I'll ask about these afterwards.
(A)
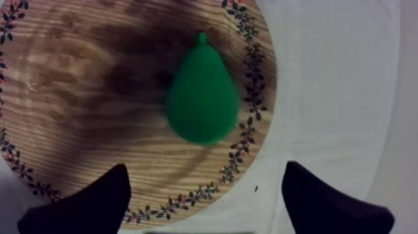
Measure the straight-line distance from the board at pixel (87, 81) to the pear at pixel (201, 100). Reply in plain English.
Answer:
About 109 mm apart.
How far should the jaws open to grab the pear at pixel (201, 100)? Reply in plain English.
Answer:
About 56 mm, judging by the image.
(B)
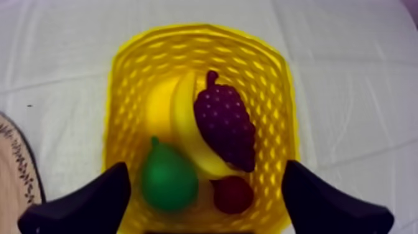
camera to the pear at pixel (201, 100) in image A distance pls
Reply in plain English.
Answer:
Depth: 179 mm.
